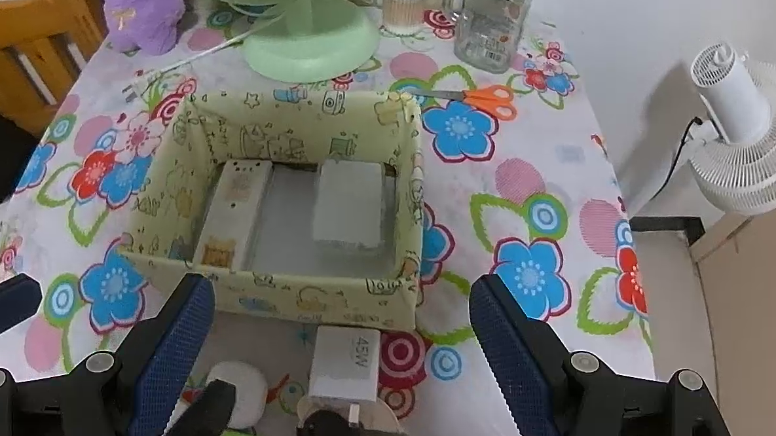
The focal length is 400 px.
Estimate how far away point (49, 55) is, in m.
0.616
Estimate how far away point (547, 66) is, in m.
0.475
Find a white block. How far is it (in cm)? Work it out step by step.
Position in the image: (349, 208)
Edges: (315, 201), (385, 208)
Size in pixels = √((385 − 315)² + (208 − 201)²) = 70 px
True size ≈ 5.7 cm
Distance = focal length × true size ÷ size in pixels = 400 × 5.7 ÷ 70 = 32.6 cm
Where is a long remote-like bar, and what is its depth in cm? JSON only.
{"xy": [236, 215], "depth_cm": 33.4}
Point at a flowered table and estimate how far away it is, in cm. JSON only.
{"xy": [554, 185], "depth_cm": 37.0}
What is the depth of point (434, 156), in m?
0.397
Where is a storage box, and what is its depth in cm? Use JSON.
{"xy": [279, 296], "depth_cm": 24.4}
